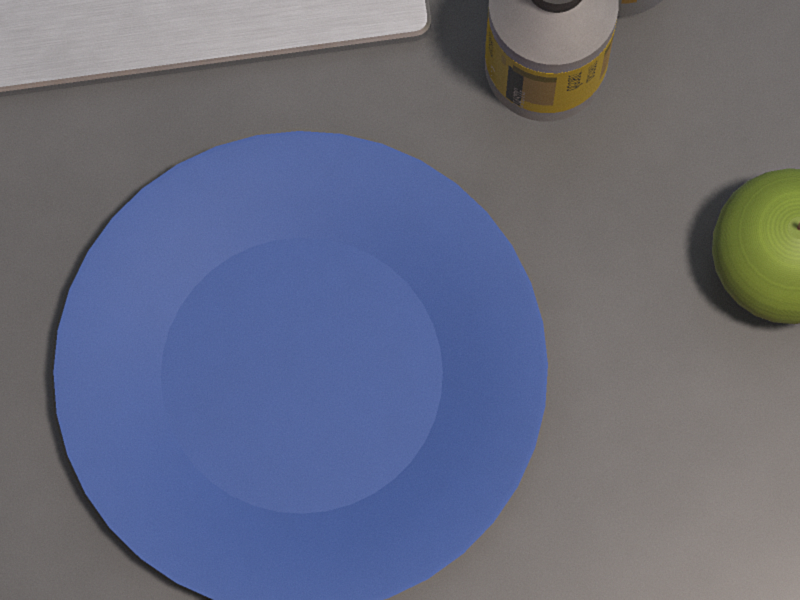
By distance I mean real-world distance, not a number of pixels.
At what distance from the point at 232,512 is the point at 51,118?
0.23 metres

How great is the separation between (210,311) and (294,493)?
0.10 m

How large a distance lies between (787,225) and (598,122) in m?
0.14

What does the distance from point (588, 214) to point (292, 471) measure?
20.2cm

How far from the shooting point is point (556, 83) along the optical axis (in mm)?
1492

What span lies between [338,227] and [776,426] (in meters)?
0.24

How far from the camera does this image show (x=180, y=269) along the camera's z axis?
60.25 inches

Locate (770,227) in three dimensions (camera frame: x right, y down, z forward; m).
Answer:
(0.181, -0.035, 1.469)

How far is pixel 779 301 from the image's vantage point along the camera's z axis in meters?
1.48

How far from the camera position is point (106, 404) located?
1.51 m

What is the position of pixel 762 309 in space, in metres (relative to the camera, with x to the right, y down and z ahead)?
(0.179, 0.005, 1.486)

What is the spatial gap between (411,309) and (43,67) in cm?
22.8

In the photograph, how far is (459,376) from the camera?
1517mm

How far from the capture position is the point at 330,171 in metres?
1.53

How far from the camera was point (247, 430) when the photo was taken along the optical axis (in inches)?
59.62

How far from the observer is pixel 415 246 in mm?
1531

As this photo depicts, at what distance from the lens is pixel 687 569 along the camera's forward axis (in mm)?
1501

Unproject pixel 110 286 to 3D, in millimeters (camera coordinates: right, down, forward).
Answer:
(-146, -7, 1521)
